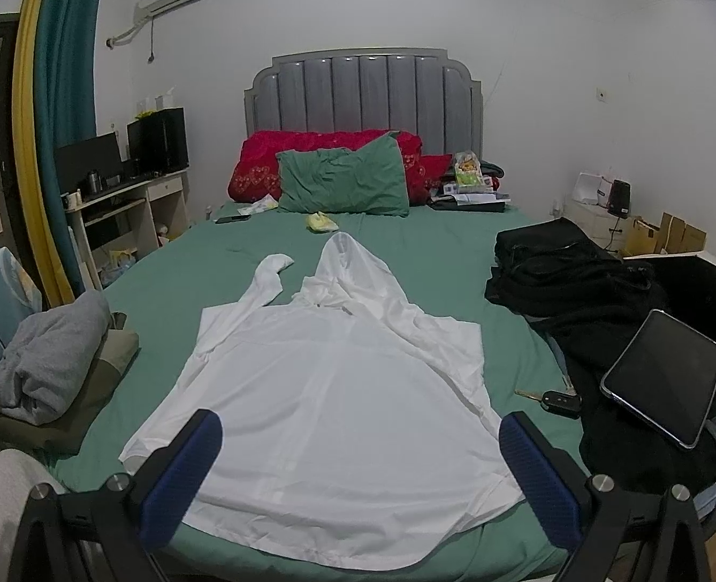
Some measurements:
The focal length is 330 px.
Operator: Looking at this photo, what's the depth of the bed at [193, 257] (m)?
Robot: Somewhere near 0.98 m.
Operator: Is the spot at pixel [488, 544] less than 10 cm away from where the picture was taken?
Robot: No.
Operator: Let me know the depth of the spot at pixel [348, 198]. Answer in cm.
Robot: 135 cm, roughly.
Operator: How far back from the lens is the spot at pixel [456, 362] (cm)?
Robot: Roughly 49 cm from the viewpoint.
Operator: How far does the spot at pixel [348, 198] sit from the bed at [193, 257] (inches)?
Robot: Around 27 in, point to point.
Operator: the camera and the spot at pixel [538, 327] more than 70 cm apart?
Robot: No.
